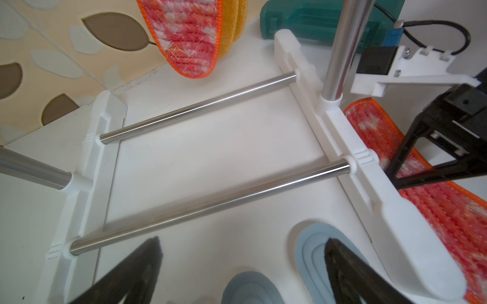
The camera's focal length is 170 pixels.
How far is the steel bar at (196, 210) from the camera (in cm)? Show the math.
True size ≈ 34.4 cm
Edge pixels: (70, 249), (349, 164)
Size in the image = √((349 - 70)² + (249 - 164)²) = 292 px
Depth = focal length · true size / size in the image = 170 · 34.4 / 292 = 20.0 cm
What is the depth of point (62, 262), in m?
0.198
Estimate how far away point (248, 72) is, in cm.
34.9
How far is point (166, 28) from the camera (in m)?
0.228
